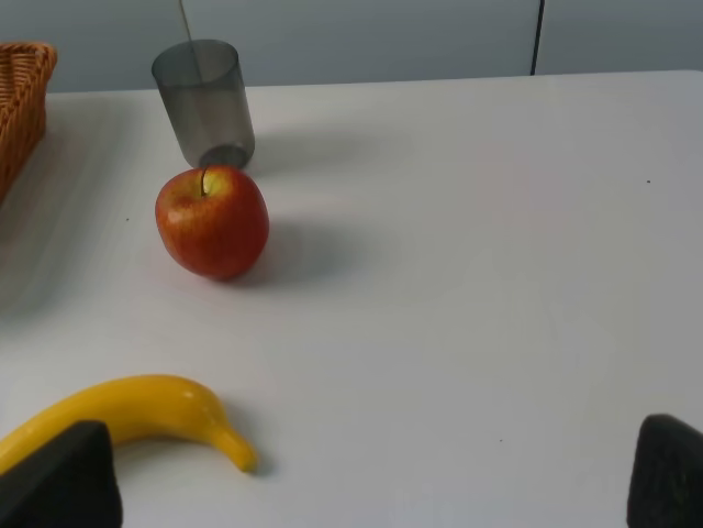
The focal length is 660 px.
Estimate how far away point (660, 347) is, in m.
0.43
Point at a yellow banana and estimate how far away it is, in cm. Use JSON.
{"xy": [132, 413], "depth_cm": 38.1}
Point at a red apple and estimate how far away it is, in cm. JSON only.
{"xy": [211, 221], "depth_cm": 44.5}
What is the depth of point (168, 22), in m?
0.86
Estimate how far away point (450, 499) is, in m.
0.37
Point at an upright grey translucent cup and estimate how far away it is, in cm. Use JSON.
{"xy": [202, 100], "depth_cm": 52.5}
